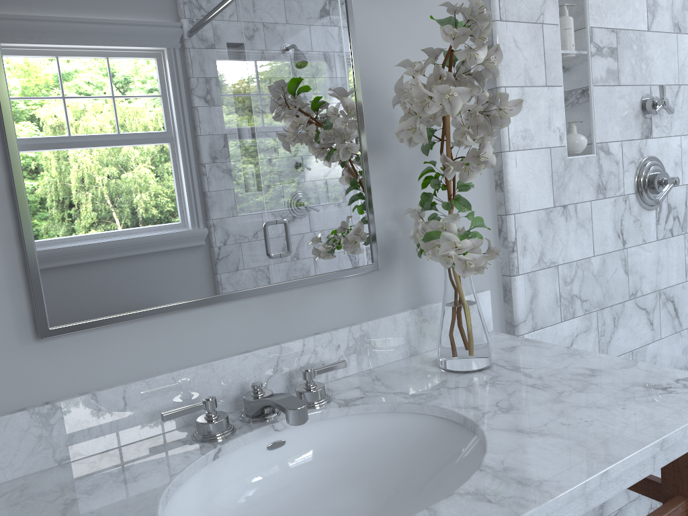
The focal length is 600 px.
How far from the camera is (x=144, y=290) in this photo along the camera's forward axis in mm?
1074

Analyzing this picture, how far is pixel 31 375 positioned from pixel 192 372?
27cm

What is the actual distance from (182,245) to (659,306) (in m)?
3.57

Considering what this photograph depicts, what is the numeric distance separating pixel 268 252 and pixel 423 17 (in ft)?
2.25

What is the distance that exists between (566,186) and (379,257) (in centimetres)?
329

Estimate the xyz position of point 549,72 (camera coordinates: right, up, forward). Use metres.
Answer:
(1.56, 1.41, 4.51)

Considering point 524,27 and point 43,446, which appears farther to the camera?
point 524,27

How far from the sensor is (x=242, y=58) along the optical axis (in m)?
1.15

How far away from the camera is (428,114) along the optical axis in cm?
109

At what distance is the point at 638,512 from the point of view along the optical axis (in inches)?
138

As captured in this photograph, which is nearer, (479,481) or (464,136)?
(479,481)

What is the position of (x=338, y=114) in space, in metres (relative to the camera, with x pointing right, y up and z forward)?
(-0.01, 0.31, 1.27)

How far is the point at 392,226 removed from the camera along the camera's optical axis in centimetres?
139

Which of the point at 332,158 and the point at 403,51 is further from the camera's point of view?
the point at 403,51

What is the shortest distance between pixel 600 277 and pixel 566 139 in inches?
42.0

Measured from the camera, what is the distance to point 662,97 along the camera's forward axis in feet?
13.5

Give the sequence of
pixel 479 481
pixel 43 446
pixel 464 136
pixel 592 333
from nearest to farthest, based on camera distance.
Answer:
pixel 479 481 → pixel 43 446 → pixel 464 136 → pixel 592 333

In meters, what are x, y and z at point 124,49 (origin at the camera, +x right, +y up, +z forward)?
(-0.38, 0.36, 1.04)

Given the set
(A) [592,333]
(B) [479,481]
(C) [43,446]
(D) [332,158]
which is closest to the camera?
(B) [479,481]

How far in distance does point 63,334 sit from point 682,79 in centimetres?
450

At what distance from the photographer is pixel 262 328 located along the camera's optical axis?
1.23 meters

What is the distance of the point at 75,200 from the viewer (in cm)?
101

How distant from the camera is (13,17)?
94 centimetres
